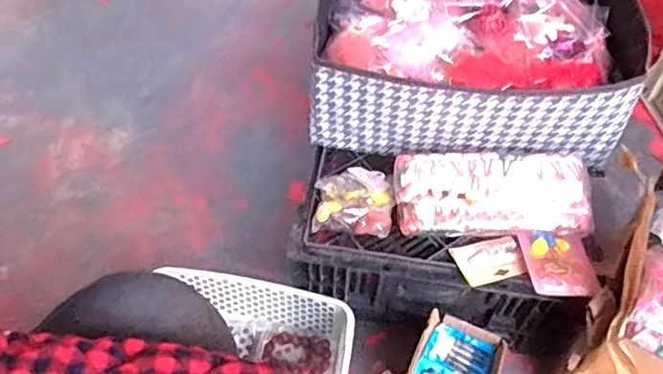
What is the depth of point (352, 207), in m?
0.722
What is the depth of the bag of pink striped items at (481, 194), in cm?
71.6
